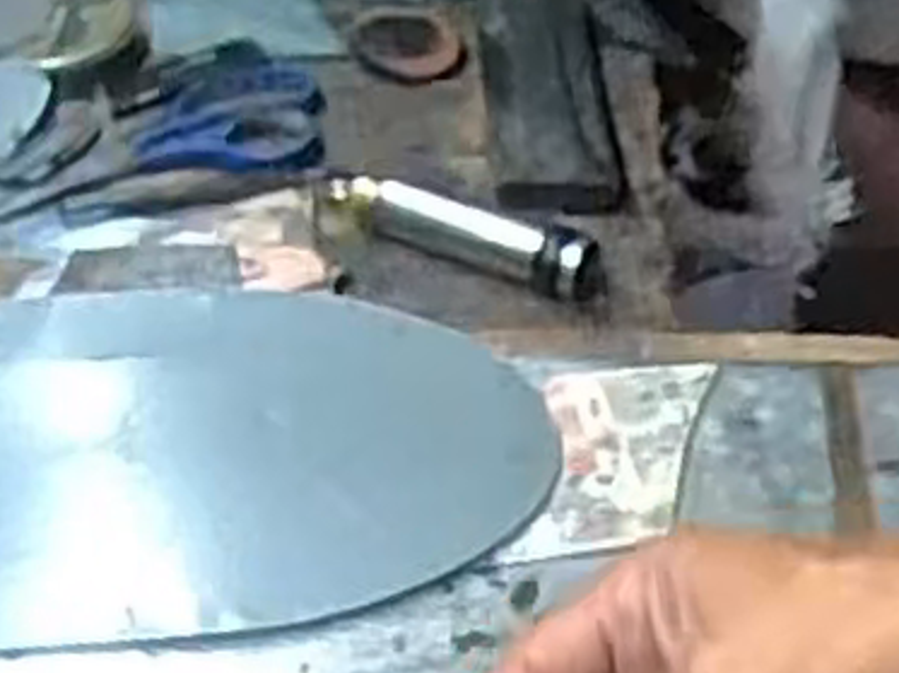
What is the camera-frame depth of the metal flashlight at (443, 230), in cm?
65.5
